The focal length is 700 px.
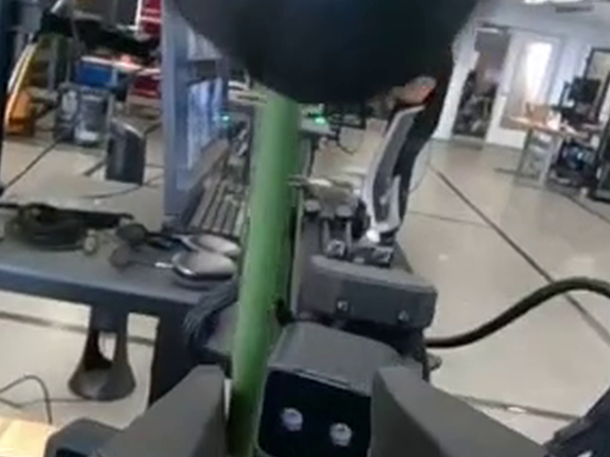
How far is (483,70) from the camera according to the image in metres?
5.79

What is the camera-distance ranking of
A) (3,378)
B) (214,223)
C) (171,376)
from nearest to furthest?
1. (171,376)
2. (214,223)
3. (3,378)

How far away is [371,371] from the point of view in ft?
0.81

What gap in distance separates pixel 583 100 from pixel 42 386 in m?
4.88

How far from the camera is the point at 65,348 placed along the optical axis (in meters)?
2.72

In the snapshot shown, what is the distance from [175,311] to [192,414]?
3.166 ft

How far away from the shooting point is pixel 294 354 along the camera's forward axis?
0.25m

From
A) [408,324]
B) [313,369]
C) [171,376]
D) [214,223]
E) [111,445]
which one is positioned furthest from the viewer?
[214,223]

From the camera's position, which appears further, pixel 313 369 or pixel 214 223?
pixel 214 223

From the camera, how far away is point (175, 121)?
1024 millimetres

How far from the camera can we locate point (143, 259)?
3.601 feet

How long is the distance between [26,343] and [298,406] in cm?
272.4

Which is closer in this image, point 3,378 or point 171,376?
point 171,376

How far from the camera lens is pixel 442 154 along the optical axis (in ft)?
19.63

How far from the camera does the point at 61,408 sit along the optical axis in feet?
7.60

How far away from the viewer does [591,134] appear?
232.21 inches

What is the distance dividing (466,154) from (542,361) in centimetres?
274.4

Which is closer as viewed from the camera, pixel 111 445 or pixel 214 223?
pixel 111 445

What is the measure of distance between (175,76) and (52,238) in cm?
33.7

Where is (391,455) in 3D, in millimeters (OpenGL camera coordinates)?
(12, -31, -95)

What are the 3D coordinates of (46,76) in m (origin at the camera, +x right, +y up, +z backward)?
(-2.143, 1.253, -5.664)

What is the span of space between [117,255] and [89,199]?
0.824 feet

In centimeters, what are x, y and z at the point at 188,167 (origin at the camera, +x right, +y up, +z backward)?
(-19.0, 9.8, -111.9)
